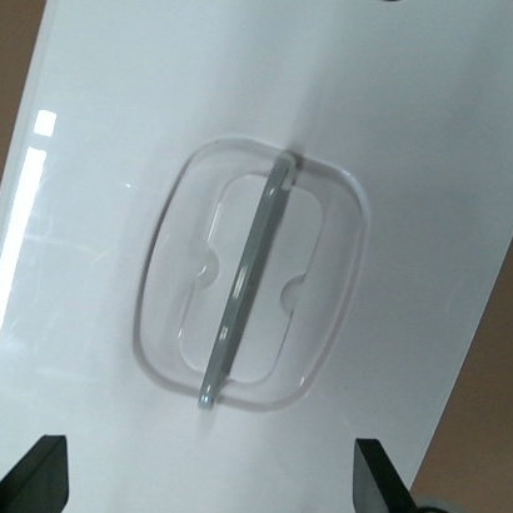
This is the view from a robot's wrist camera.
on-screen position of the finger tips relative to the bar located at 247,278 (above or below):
below
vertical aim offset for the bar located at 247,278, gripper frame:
up: 5.1cm
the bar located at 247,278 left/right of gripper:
right
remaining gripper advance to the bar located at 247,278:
6.6cm
